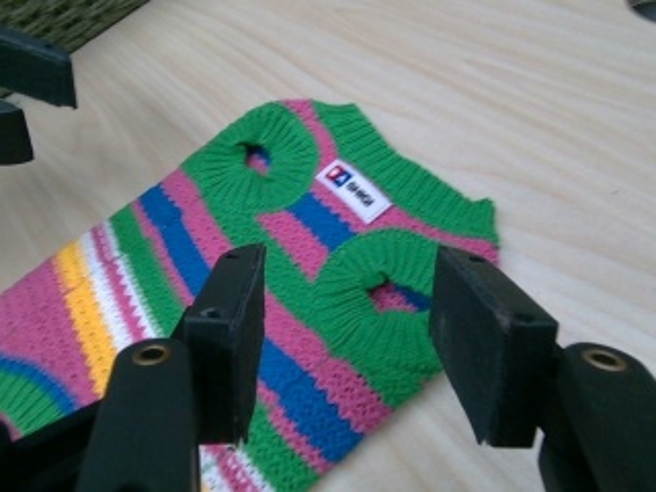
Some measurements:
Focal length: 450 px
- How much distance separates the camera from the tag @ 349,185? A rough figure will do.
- Approx. 20 cm.
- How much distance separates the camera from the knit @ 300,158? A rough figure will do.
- Approx. 22 cm.
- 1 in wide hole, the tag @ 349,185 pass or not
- Yes.
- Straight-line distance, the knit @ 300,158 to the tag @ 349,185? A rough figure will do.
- Approx. 3 cm.
